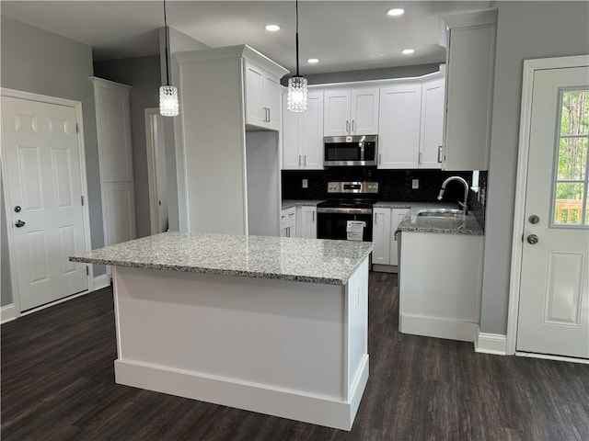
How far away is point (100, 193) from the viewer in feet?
15.1

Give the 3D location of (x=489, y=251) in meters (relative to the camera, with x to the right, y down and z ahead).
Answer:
(1.40, 0.22, 2.86)

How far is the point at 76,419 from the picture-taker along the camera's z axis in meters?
2.20

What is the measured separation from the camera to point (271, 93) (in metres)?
4.34

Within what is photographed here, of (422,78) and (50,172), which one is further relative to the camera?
(422,78)

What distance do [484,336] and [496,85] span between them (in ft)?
5.88

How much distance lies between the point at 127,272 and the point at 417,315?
2235mm

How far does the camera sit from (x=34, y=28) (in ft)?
12.3

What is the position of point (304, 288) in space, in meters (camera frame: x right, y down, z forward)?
(0.05, 0.35, 2.08)

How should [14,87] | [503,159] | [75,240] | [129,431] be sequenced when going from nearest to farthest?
[129,431], [503,159], [14,87], [75,240]

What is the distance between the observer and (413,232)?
3.16m

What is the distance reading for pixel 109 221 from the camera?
4742mm

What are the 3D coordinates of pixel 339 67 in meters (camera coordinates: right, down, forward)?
(0.59, -2.04, 5.28)

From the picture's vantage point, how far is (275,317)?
2.17 metres

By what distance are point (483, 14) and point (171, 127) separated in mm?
2824

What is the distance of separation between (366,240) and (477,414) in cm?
311

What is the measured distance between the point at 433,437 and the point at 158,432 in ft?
4.64

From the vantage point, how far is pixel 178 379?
242 centimetres

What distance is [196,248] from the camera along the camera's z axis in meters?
2.42

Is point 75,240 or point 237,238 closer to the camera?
point 237,238

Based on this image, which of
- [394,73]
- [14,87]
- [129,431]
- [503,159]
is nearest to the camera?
[129,431]

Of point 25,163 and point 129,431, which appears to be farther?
point 25,163

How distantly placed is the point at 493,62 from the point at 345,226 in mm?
2824
